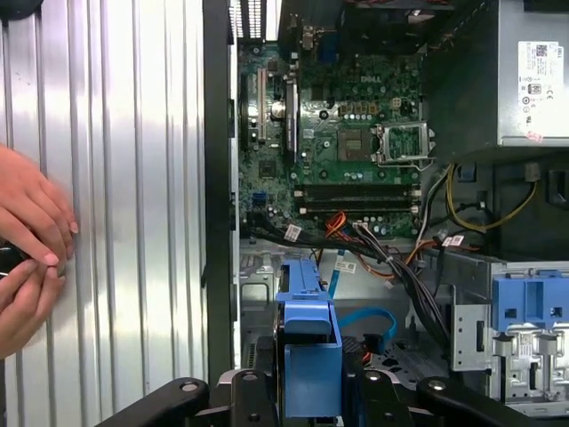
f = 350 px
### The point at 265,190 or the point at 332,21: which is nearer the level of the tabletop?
The point at 265,190.

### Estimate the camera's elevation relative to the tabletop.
Approx. 0.460 m.

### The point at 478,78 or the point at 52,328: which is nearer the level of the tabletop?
The point at 52,328.

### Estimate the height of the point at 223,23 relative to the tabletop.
Approx. 0.175 m.

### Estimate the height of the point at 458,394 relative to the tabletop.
Approx. 0.361 m.

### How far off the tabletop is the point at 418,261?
Approx. 0.042 m.

